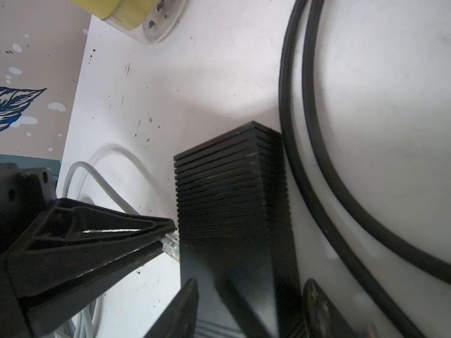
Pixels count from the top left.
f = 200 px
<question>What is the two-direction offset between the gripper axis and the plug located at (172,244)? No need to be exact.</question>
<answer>The in-plane displacement from the gripper axis to the plug located at (172,244) amounts to 6 cm left and 2 cm down.</answer>
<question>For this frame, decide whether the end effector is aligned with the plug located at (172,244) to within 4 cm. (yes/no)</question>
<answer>No</answer>
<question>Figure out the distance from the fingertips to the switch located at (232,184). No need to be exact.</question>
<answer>The Euclidean distance from the gripper fingertips to the switch located at (232,184) is 5 cm.</answer>
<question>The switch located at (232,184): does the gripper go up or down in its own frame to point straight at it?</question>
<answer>In the gripper frame, the vertical direction toward the switch located at (232,184) is up.</answer>
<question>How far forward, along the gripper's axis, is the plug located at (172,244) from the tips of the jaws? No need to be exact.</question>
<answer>Projected onto the approach axis, the distance from the fingertips to the plug located at (172,244) comes to 5 cm.</answer>
